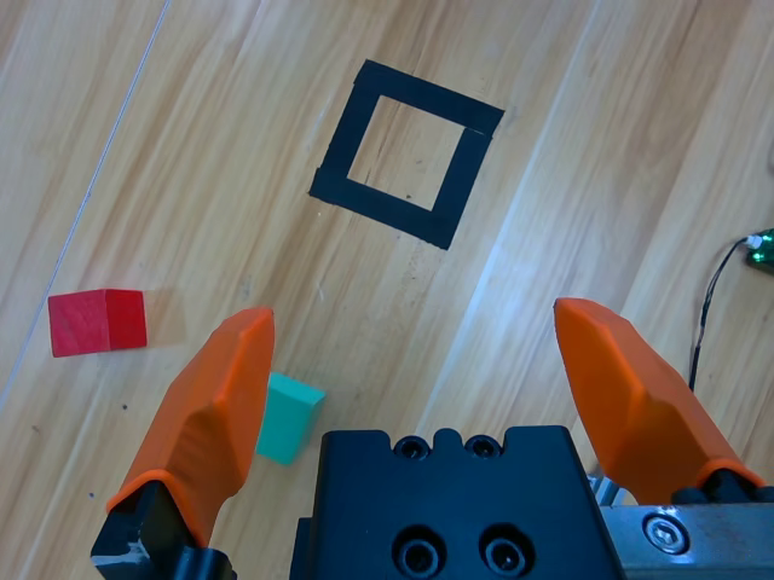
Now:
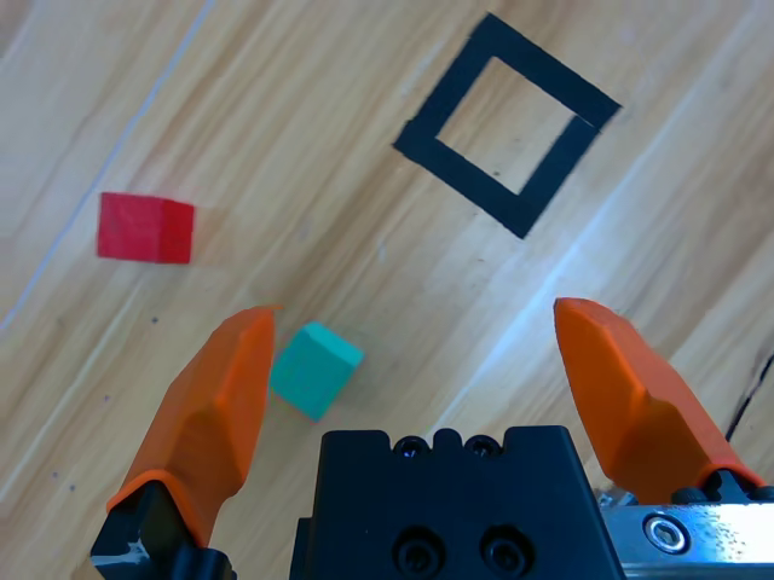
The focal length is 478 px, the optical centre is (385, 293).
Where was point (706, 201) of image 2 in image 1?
[605, 175]
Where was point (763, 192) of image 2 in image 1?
[653, 156]
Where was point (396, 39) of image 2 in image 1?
[291, 101]
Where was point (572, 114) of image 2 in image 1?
[462, 128]
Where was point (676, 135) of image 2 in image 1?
[561, 124]
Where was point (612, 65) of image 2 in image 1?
[487, 78]
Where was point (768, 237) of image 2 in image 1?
[669, 194]
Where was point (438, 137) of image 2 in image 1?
[348, 176]
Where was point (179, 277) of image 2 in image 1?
[139, 361]
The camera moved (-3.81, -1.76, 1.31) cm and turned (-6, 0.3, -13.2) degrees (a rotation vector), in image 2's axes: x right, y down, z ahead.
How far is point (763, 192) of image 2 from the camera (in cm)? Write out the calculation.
Match in image 1: (653, 156)
Lens distortion: small
Without the rotation = (653, 156) rotated by (6, -0.3, 13.2) degrees = (688, 168)
Shift in x = 688 − 763 = -75 px
Pixels from centre = 688 − 385 = 303 px
Depth = (focal length × move right − pixels from centre × move ahead) ÷ shift = (478 × (-3.81) − 303 × 1.31) ÷ (-75) = (-1821.18 − 396.93) ÷ (-75) = -2218.11 ÷ (-75) = 29.6 cm
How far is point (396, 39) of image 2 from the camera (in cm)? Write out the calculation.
Match in image 1: (291, 101)
Lens distortion: small
Without the rotation = (291, 101) rotated by (6, -0.3, 13.2) degrees = (338, 22)
Shift in x = 338 − 396 = -58 px
Pixels from centre = 338 − 385 = -47 px
Depth = (focal length × move right − pixels from centre × move ahead) ÷ shift = (478 × (-3.81) − (-47) × 1.31) ÷ (-58) = (-1821.18 − (-61.57)) ÷ (-58) = -1759.61 ÷ (-58) = 30.3 cm
